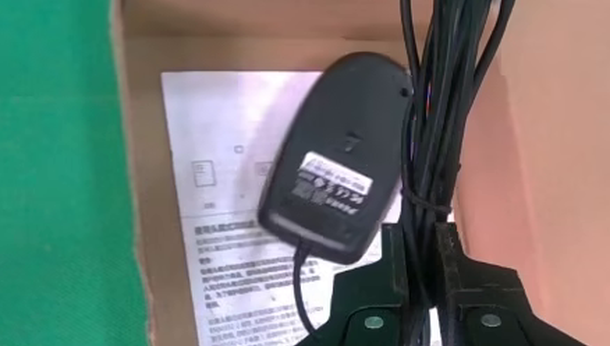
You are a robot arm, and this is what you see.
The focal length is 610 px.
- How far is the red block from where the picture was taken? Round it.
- There isn't a red block in this view.
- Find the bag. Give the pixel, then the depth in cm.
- I can't spot any bag.
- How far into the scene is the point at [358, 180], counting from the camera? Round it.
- The distance from the camera to the point at [358, 180] is 29 centimetres.
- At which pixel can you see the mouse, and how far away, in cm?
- [336, 161], 29 centimetres
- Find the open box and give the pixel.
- [137, 149]
